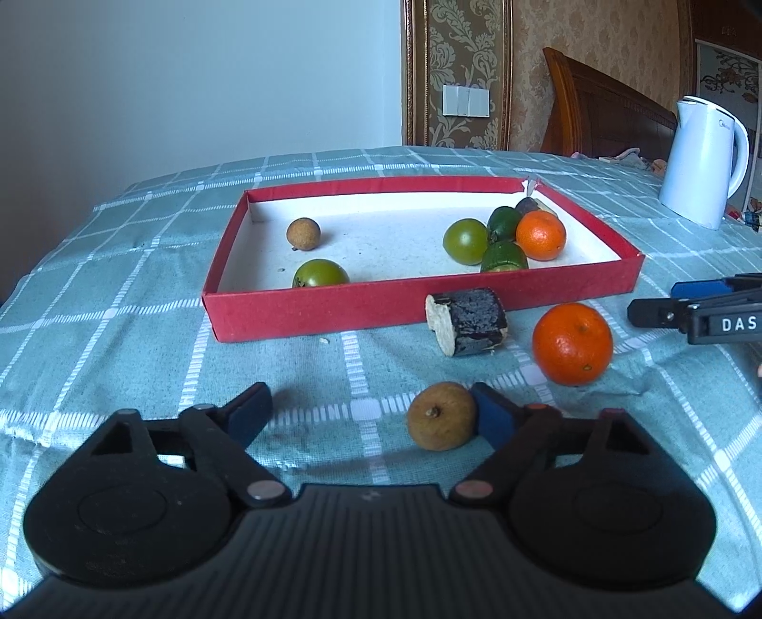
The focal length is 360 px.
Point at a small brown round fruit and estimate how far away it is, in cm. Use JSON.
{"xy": [443, 413], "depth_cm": 12.8}
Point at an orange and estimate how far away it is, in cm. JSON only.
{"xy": [572, 342], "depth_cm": 15.0}
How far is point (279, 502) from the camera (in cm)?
5.8
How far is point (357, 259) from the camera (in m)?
0.27
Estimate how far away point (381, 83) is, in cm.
82.3
